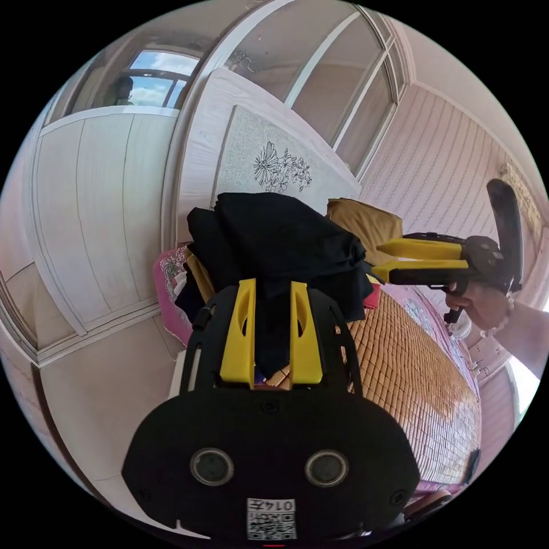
point (174, 166) or point (263, 164) farther away:
Point (263, 164).
farther target (point (306, 367), point (152, 201)):
Point (152, 201).
point (393, 207) camera range:
169.9 centimetres.
camera depth of point (410, 335):
66.5 centimetres.
Euclidean distance point (366, 210) to point (393, 207):
185.3 centimetres.
